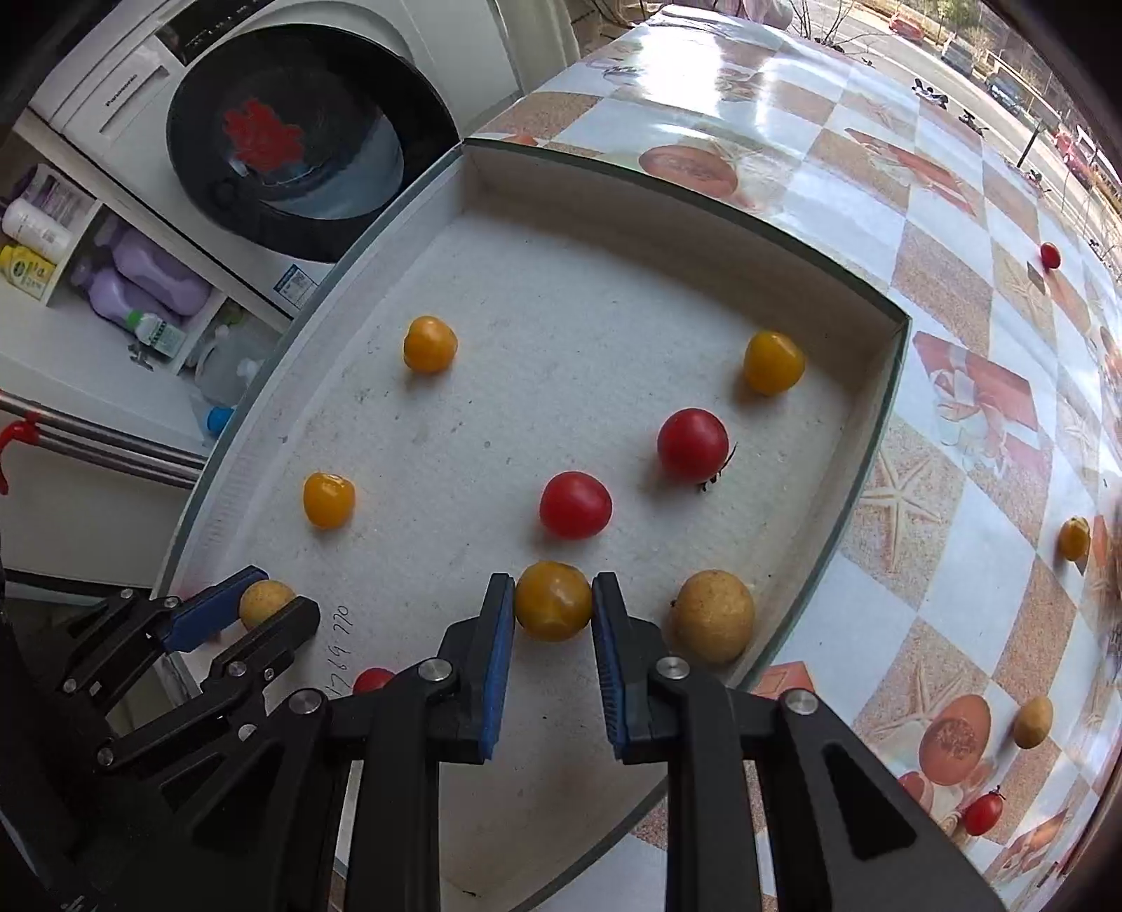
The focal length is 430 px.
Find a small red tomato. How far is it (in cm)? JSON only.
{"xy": [574, 508], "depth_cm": 12.5}
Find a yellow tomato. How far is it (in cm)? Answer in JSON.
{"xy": [551, 593], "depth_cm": 11.1}
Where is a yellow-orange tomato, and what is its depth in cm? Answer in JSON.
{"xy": [430, 346], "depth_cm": 15.1}
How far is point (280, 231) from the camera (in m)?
0.553
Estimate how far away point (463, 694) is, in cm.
7.4
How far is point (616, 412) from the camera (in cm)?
14.8
